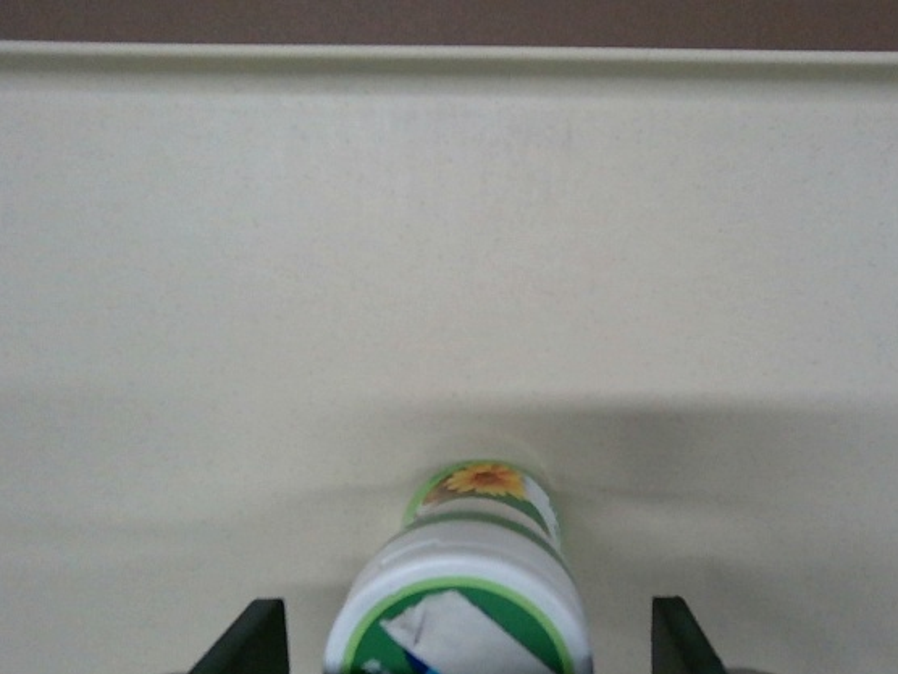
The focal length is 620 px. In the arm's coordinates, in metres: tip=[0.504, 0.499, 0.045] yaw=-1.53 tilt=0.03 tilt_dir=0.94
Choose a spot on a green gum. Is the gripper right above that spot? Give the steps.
Green gum: pixel (457, 666)
Going straight down, the gripper lands at: (472, 602)
Gap right in the image ≈ 0.001 m
Gap up in the image ≈ 0.006 m, ignoring height (the point only appears below the landing spot because of the viewpoint)
Image right, in the arm's axes = (cos(yaw), sin(yaw)) = (cos(-1.53), sin(-1.53)) = (0.041, -0.999)
Image up, in the arm's axes = (-sin(yaw), cos(yaw)) = (0.999, 0.041)
Move = gap right × image right + gap up × image up = 0.001 × (0.041, -0.999) + 0.006 × (0.999, 0.041) = (0.006, -0.001) m
Goal = tip + move = (0.504, 0.499) + (0.006, -0.001) = (0.510, 0.498) m
Length of the move = √(0.006² + (-0.001)²) = 0.006 m
Lined up (within 0.02 m)? 0.006 < 0.02, so yes
